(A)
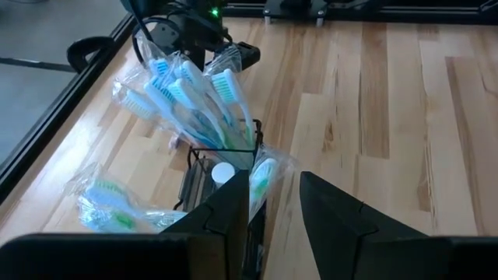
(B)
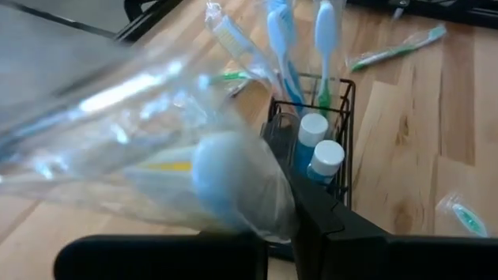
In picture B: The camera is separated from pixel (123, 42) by 17.9 inches.
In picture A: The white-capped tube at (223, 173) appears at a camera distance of 9.6 inches.
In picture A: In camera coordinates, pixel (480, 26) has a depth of 17.4 inches.
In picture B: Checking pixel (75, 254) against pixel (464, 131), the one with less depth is pixel (75, 254).
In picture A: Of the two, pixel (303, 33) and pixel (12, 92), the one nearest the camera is pixel (303, 33).
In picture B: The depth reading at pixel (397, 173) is 11.6 inches.
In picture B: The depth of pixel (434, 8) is 17.8 inches.
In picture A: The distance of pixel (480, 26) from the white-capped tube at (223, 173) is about 20.9 inches.
